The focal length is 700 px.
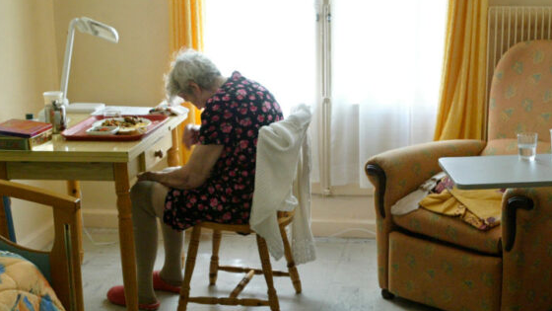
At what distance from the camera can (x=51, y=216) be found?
12.2 feet

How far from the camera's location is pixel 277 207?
2.56 m

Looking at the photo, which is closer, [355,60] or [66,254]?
[66,254]

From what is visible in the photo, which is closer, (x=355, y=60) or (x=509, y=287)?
(x=509, y=287)

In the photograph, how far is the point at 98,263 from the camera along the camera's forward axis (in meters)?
3.40

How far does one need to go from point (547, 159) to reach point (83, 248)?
91.8 inches

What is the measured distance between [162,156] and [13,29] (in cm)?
99

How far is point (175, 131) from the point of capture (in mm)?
3414

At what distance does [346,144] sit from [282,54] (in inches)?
22.0

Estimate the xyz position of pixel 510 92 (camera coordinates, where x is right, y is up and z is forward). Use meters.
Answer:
(1.05, 0.28, 3.07)

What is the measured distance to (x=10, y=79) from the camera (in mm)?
3310

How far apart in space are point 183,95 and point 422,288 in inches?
48.1

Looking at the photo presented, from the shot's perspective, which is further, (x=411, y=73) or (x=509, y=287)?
(x=411, y=73)

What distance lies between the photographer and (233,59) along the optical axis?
3559 mm

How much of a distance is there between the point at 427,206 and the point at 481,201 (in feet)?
0.71

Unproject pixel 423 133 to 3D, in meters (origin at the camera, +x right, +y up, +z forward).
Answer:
(0.74, 0.11, 3.46)

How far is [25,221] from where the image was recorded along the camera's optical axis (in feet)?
11.4

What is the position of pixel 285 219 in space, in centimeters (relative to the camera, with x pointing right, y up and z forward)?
(4, -25, 271)

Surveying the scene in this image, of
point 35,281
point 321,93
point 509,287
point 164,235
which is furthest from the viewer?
point 321,93

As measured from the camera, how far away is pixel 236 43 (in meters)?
3.54

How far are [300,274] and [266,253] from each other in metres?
0.58

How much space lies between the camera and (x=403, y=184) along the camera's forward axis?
112 inches

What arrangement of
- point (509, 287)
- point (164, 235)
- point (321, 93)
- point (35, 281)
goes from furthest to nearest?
point (321, 93) > point (164, 235) > point (509, 287) > point (35, 281)
